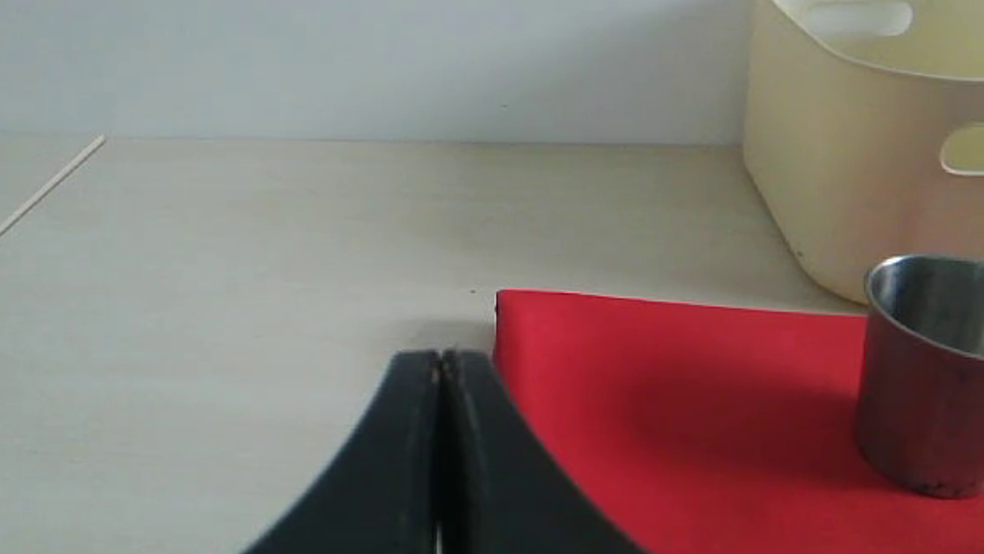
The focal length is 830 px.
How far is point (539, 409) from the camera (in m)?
0.40
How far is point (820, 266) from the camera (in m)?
0.50
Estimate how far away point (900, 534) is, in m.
0.34
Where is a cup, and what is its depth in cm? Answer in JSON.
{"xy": [925, 370], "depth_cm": 33.0}
